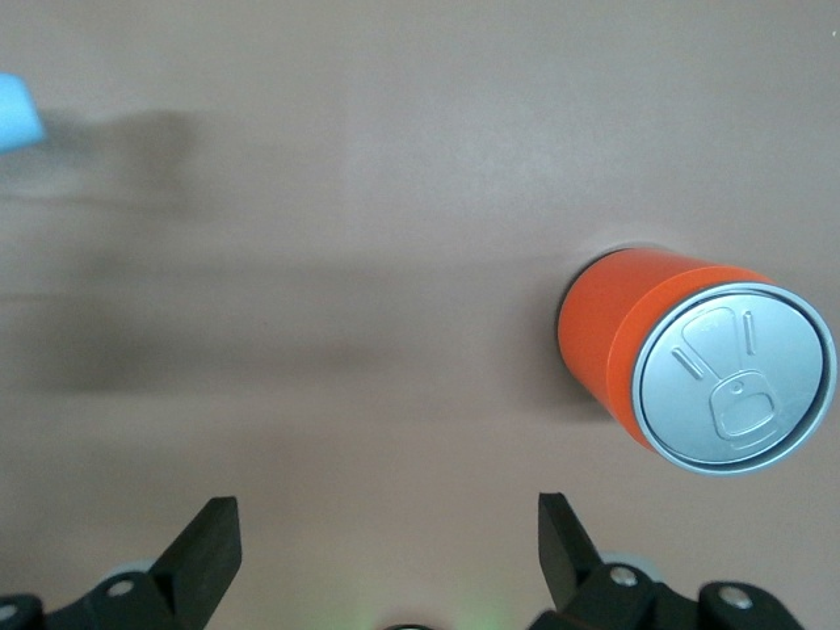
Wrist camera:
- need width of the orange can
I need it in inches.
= 6.5
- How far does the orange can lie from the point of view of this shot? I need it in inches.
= 15.9
